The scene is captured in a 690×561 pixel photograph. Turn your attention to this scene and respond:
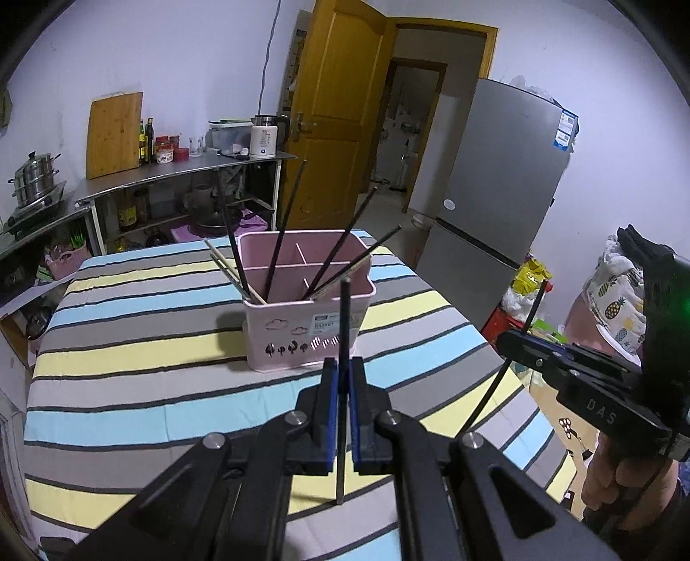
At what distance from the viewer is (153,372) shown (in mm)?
260

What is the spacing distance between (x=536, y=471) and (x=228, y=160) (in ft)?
5.033

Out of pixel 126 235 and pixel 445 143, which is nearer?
pixel 126 235

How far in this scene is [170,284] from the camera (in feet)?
1.275

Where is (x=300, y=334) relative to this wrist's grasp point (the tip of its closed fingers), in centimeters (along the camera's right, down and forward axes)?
(-4.6, 0.9, 16.6)

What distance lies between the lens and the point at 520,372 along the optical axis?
796 millimetres

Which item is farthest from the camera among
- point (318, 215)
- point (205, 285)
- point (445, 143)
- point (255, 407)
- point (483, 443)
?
point (445, 143)

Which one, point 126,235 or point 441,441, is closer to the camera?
point 441,441

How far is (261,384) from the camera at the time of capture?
0.952ft

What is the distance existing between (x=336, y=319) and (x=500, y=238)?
3.501 ft

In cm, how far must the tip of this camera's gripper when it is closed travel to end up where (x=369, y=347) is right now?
24.5

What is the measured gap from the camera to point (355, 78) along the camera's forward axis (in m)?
1.365

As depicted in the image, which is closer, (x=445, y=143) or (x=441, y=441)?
(x=441, y=441)

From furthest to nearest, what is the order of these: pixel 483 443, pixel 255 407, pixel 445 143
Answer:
pixel 445 143, pixel 255 407, pixel 483 443

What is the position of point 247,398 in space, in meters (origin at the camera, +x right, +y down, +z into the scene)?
(-0.107, 0.116, 0.272)

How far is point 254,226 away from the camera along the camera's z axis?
1425 mm

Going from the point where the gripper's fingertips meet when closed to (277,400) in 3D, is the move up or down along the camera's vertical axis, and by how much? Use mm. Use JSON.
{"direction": "down", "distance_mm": 83}

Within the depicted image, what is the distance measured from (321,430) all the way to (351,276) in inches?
10.10

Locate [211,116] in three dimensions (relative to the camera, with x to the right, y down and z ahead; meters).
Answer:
(-0.786, -1.083, 1.180)

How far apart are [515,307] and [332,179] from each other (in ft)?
4.935

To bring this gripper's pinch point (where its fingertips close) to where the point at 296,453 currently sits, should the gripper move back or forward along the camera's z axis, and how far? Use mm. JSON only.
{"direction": "back", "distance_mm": 64}

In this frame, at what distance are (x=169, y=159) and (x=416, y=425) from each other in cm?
154.2

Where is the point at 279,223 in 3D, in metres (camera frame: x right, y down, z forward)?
(-0.411, -0.479, 1.677)

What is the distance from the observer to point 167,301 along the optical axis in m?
0.354

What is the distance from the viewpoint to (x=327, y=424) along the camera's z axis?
0.248 ft

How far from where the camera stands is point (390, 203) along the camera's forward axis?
11.050 ft

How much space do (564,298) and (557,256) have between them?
280mm
